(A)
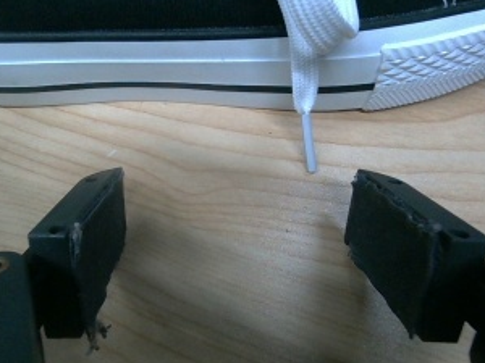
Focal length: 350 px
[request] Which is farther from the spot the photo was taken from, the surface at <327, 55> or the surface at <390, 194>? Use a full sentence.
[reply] When the surface at <327, 55> and the surface at <390, 194> are compared by camera distance, the farther is the surface at <327, 55>.
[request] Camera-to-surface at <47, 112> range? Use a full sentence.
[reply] The distance from the camera to the surface at <47, 112> is 124 mm.
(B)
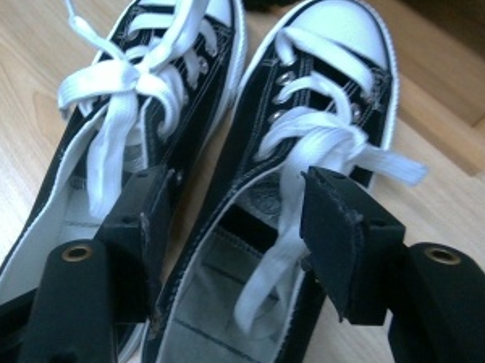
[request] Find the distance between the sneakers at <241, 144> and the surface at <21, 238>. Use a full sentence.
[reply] A string stretched from the sneakers at <241, 144> to the surface at <21, 238> would measure 106 mm.
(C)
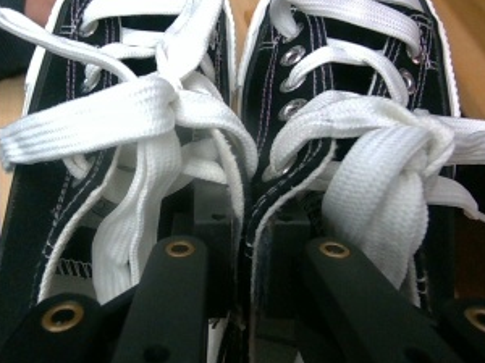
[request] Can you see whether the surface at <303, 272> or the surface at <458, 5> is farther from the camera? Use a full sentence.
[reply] In terms of distance to the camera, between the surface at <303, 272> and the surface at <458, 5> the larger belongs to the surface at <458, 5>.
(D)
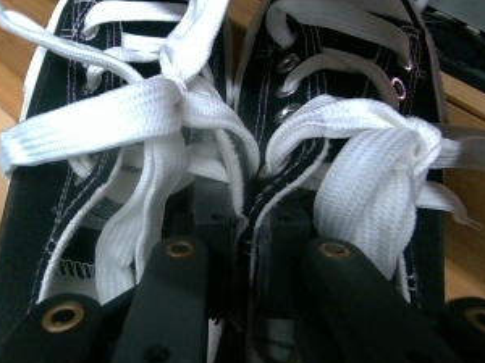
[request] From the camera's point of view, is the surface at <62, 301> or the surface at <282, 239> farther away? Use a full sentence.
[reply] From the camera's viewpoint, the farther of the surface at <282, 239> and the surface at <62, 301> is the surface at <282, 239>.
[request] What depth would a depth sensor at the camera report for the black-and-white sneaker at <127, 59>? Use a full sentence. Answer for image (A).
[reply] The camera sees the black-and-white sneaker at <127, 59> at a depth of 107 mm.
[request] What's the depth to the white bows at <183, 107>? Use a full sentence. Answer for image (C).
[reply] The distance from the camera to the white bows at <183, 107> is 87 mm.
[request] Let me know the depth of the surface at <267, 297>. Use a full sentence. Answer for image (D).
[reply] From where the picture was taken, the surface at <267, 297> is about 84 mm away.
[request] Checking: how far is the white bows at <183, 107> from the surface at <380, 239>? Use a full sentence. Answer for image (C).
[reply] A string stretched from the white bows at <183, 107> to the surface at <380, 239> would measure 58 mm.
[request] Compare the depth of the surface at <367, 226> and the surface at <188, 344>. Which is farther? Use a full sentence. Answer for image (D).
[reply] Comparing how far the surface at <367, 226> and the surface at <188, 344> are from the camera, the farther is the surface at <367, 226>.
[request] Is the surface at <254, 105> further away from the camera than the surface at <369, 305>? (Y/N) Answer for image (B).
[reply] Y
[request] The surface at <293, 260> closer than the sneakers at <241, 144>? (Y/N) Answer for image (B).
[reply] Y
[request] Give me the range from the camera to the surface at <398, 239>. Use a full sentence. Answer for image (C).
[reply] The distance from the camera to the surface at <398, 239> is 89 mm.
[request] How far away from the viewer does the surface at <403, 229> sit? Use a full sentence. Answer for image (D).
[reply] From the lens, the surface at <403, 229> is about 90 mm away.
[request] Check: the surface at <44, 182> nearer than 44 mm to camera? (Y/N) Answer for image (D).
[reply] N
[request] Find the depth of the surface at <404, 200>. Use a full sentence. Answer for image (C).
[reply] The estimated depth of the surface at <404, 200> from the camera is 88 mm.
